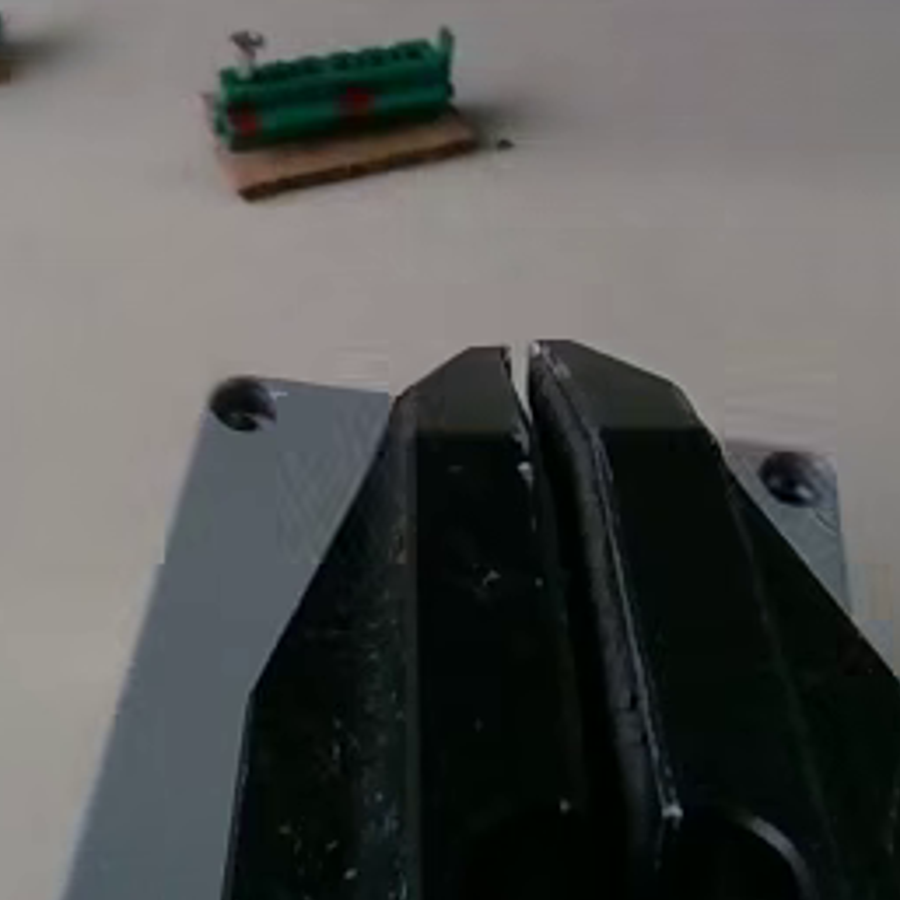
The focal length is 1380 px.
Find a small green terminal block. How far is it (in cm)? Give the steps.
Location: (330, 92)
Endpoints: (218, 93), (452, 85)
Size in pixels = sqrt((452 - 218)**2 + (93 - 85)**2) = 234 px
Physical size ~ 4.5 cm
Distance = focal length * physical size / size in pixels = 1380 * 4.5 / 234 = 26.5 cm
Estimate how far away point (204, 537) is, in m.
0.140
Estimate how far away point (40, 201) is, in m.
0.255
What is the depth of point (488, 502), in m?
0.072
